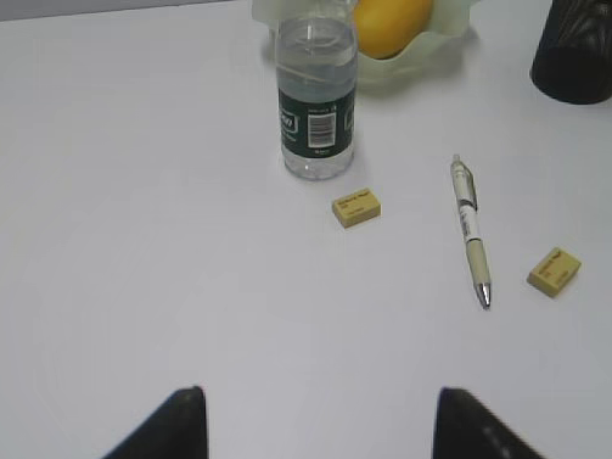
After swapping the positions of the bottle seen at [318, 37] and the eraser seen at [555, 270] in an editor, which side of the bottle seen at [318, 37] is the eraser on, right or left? left
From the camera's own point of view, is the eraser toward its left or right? right
